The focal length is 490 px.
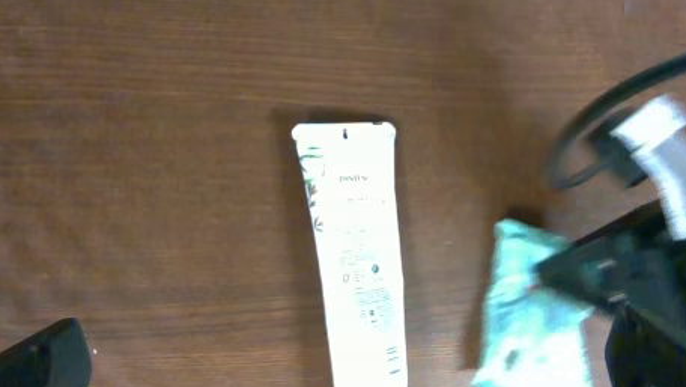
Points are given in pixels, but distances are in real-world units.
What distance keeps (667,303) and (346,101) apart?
233mm

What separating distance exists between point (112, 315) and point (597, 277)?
0.321 metres

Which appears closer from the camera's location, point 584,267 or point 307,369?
point 584,267

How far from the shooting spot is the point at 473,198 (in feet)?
1.230

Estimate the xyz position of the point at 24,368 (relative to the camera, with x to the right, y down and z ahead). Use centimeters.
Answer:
(-5.0, 2.7, 7.7)

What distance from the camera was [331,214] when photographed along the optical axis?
326 millimetres

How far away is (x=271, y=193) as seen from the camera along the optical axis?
1.156 ft

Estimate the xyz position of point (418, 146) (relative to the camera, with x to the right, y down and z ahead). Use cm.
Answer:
(5.7, -3.5, 36.8)

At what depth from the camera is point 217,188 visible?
13.65 inches

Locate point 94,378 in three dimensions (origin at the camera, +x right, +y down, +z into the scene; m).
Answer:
(-0.171, 0.127, 0.337)

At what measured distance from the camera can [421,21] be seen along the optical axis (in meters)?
0.366

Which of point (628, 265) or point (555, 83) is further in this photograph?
point (555, 83)

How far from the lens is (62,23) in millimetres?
328

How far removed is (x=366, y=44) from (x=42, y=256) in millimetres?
272

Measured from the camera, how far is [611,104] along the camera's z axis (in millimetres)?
386

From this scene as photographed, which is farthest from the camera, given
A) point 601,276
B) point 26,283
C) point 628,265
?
point 26,283

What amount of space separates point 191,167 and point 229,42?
0.307ft

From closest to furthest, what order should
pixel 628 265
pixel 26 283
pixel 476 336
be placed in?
1. pixel 628 265
2. pixel 26 283
3. pixel 476 336

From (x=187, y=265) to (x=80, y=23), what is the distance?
18.5cm

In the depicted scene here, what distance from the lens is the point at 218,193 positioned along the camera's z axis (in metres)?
0.347

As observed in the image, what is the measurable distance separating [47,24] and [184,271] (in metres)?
0.195

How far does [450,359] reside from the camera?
37.5 centimetres

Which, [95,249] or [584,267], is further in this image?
[95,249]
